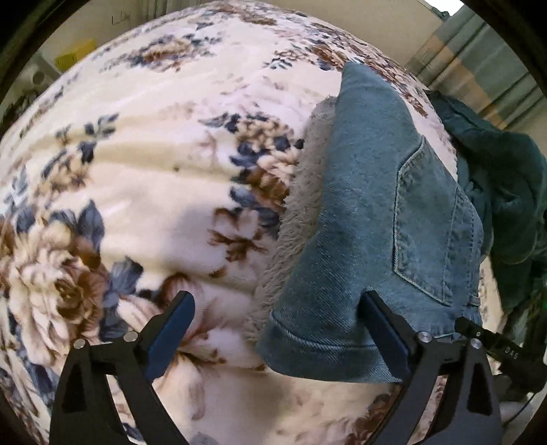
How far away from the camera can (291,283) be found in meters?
0.110

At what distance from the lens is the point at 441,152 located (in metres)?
0.423

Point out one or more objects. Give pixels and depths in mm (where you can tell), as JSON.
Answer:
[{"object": "floral blanket", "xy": [137, 191], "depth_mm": 167}, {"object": "dark green garment", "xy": [503, 191]}, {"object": "pants", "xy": [372, 219], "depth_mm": 108}, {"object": "back pocket", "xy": [435, 225], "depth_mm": 150}]

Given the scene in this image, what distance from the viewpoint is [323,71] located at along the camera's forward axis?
35.4 centimetres

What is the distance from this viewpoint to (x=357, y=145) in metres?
0.115

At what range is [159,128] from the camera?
0.636 feet

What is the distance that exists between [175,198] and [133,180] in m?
0.052

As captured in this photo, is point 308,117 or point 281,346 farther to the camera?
point 308,117

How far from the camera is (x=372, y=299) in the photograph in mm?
95

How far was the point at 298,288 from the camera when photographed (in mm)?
105

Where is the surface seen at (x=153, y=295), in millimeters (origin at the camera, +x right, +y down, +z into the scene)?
(-102, 54, 147)

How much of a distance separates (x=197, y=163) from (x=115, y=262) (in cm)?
12.5

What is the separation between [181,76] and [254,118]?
0.154m

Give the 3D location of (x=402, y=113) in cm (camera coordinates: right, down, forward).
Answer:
(10.6, -9.8, 13.1)

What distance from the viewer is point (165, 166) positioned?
0.601ft

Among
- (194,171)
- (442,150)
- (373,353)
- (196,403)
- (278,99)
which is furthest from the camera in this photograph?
(442,150)

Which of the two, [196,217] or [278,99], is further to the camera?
[278,99]

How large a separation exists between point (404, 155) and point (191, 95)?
265 millimetres
